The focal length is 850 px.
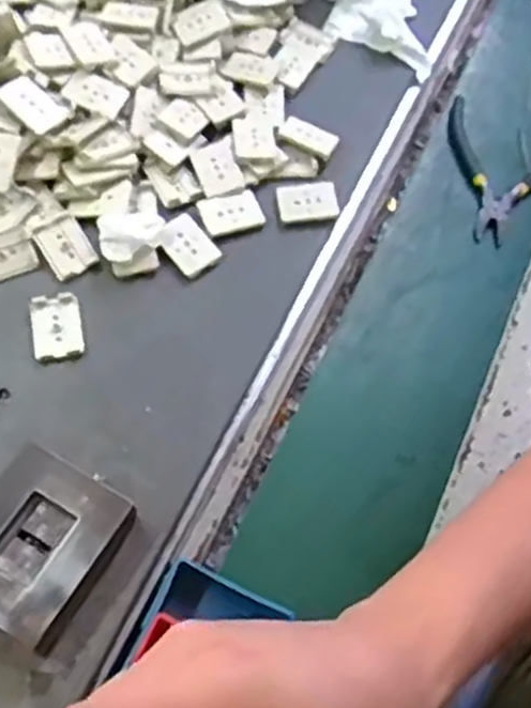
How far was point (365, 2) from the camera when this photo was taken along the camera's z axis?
0.616m

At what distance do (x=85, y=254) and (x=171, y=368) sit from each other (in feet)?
0.295

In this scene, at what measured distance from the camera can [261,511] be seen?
20.02 inches

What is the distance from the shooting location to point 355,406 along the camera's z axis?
538mm

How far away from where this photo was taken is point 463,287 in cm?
56.5

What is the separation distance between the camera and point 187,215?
1.709 feet

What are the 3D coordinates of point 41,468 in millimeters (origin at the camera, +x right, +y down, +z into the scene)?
(-113, 58, 437)

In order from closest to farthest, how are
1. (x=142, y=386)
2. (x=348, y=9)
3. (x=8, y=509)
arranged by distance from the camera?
(x=8, y=509), (x=142, y=386), (x=348, y=9)

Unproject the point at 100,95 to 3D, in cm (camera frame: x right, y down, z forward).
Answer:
(-10.5, -16.4, 53.7)

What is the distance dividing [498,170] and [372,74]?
0.116 m

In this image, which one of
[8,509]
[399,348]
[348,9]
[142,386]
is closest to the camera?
[8,509]

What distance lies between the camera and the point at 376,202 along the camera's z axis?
588 millimetres

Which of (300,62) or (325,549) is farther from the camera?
(300,62)

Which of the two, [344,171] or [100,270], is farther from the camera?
[344,171]

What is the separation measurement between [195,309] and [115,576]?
0.158m

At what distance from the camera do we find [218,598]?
449mm

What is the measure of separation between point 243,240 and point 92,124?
11.7 cm

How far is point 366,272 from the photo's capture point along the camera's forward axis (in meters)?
0.581

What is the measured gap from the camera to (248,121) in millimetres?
556

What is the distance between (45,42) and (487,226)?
1.058 feet

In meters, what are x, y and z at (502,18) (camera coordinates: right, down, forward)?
(0.197, -0.279, 0.691)

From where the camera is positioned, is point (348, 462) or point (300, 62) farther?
point (300, 62)

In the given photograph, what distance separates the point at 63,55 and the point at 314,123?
6.60 inches
